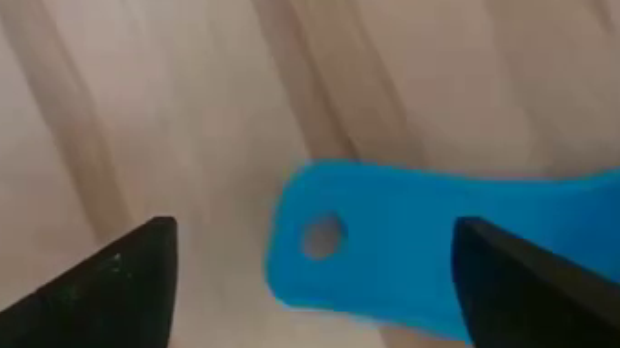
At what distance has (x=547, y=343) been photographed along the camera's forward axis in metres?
0.081

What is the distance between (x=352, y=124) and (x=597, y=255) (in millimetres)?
56

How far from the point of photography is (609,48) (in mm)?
128

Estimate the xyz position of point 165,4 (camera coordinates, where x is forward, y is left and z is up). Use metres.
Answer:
(0.112, 0.028, 0.033)

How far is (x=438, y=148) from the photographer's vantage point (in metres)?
0.125

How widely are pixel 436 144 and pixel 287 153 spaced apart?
31mm

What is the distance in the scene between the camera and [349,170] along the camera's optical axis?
0.391ft

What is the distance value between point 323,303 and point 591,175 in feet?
0.208

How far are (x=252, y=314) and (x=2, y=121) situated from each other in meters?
0.063

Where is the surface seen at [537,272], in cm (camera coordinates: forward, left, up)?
(8.4, -3.1, -1.3)

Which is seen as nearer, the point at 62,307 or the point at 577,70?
the point at 62,307

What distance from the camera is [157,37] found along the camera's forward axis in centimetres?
11.2

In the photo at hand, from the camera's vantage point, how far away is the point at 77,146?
0.368 ft

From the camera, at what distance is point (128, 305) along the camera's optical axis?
0.254 ft

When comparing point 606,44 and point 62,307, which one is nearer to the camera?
point 62,307

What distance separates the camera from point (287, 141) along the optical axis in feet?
0.391

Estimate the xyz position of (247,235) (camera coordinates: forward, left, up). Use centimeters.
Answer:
(12.0, 1.3, -1.2)

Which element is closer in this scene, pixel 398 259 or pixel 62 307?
pixel 62 307

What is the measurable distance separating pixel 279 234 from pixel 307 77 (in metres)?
0.032

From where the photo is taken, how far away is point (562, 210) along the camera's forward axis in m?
0.126
